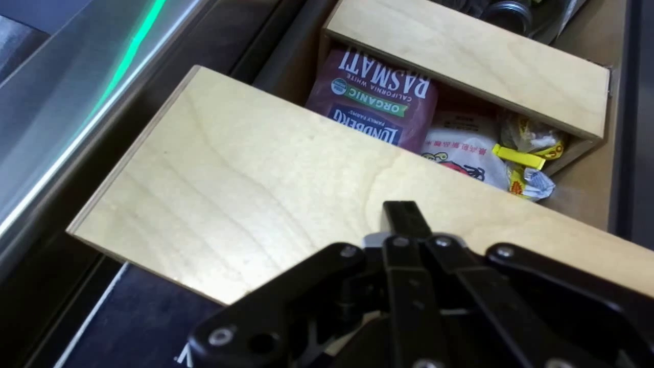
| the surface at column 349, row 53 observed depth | 44 centimeters |
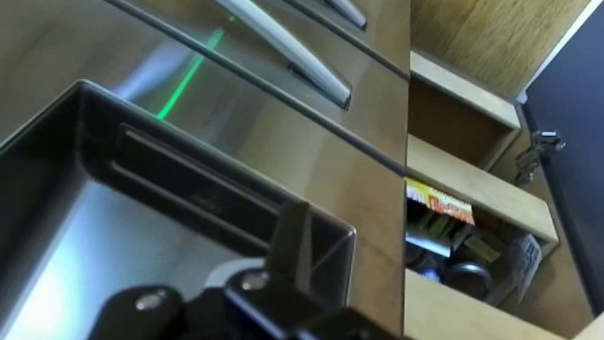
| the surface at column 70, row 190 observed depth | 48 centimeters |
